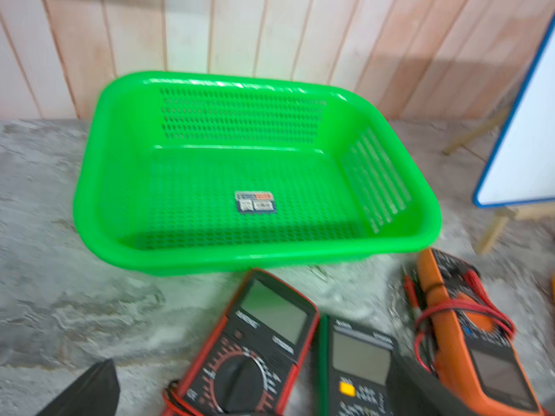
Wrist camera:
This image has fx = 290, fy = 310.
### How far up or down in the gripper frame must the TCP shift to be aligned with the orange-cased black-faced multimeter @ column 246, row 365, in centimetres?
14.0 centimetres down

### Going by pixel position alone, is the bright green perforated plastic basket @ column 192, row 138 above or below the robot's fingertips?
Above

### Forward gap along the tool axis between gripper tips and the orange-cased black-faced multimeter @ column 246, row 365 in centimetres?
~10.2 centimetres

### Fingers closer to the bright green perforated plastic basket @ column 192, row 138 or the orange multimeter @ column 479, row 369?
The orange multimeter

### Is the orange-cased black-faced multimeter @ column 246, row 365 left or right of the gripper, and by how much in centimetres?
0.5 centimetres to the left

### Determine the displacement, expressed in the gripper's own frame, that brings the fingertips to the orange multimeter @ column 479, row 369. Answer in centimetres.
21.2 centimetres to the right, 16.1 centimetres down, 11.4 centimetres forward

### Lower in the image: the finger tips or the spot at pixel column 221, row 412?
The spot at pixel column 221, row 412

